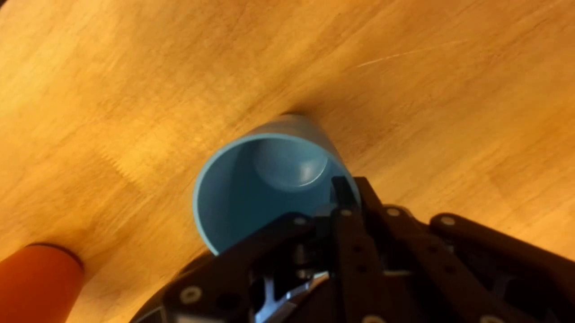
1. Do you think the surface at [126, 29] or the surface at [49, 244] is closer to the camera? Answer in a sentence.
Of the surface at [49, 244] and the surface at [126, 29], the one nearer the lens is the surface at [126, 29].
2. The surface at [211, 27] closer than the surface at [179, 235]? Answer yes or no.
Yes.
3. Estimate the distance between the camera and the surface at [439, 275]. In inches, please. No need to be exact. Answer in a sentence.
The depth at the surface at [439, 275] is 3 in.
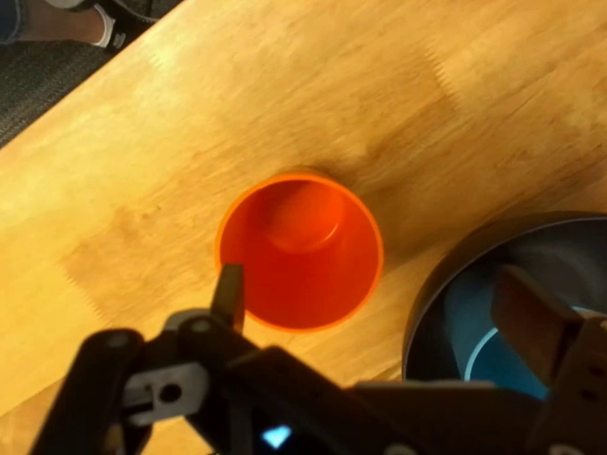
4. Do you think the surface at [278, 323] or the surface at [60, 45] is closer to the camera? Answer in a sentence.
Of the surface at [60, 45] and the surface at [278, 323], the one nearer the lens is the surface at [278, 323].
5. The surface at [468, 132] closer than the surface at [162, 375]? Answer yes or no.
No.
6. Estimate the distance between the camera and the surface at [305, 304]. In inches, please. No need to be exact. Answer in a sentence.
The depth at the surface at [305, 304] is 9 in.
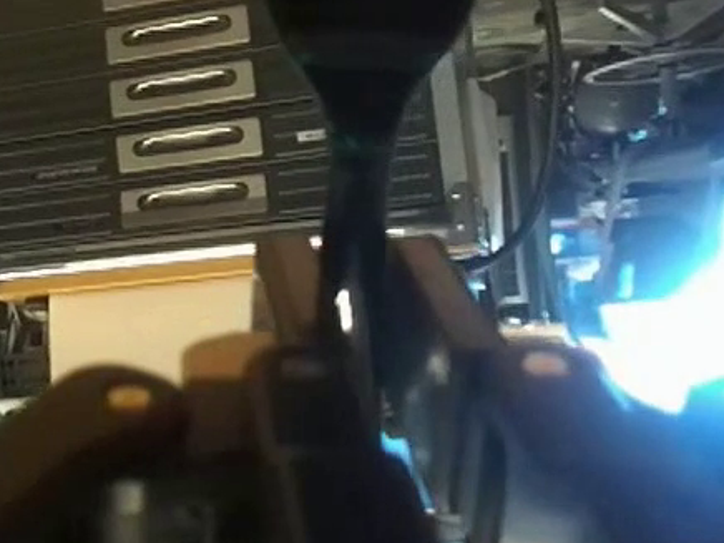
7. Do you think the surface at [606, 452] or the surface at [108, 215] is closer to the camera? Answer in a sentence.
Of the surface at [108, 215] and the surface at [606, 452], the one nearer the lens is the surface at [606, 452].
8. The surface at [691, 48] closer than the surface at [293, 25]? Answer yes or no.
No.
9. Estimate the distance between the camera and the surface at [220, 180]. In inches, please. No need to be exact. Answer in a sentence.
The depth at the surface at [220, 180] is 61 in.
